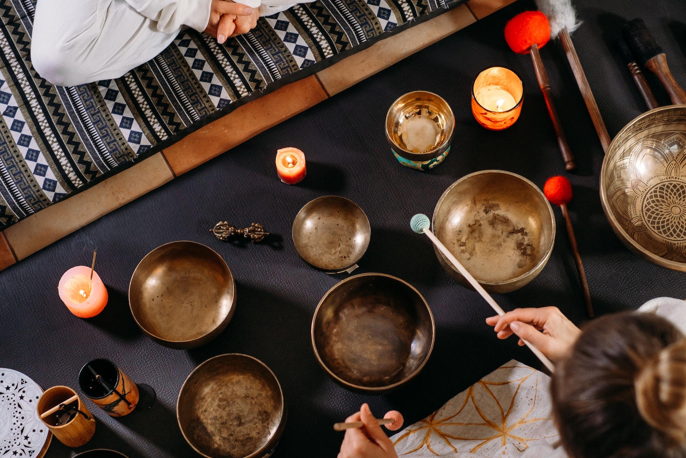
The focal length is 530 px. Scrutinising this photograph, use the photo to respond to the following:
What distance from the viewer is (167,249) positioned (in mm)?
1275

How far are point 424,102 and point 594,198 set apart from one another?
1.67 ft

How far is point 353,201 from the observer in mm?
1378

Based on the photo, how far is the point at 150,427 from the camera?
1.24 metres

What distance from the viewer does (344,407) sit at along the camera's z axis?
124 centimetres

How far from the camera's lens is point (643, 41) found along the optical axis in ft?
4.65

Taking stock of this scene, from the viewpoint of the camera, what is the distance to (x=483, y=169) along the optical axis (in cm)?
140

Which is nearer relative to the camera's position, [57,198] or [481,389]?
[481,389]

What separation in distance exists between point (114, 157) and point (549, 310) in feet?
3.97

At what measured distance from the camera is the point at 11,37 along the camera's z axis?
5.08 ft

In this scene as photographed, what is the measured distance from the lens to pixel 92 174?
1.51 m

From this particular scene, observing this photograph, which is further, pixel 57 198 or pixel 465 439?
pixel 57 198

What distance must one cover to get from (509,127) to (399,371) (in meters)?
0.71

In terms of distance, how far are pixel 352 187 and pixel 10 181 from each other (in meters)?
0.94

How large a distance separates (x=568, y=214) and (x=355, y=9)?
0.84 metres

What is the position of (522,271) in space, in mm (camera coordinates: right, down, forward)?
(424, 99, 1239)

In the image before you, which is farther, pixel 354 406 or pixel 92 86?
pixel 92 86

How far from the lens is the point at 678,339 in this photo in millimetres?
658

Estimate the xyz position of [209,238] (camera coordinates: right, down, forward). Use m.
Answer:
(-0.34, 0.02, 1.37)

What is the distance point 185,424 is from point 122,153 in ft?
2.55

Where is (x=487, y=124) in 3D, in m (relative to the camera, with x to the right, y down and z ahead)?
(0.39, -0.28, 1.39)
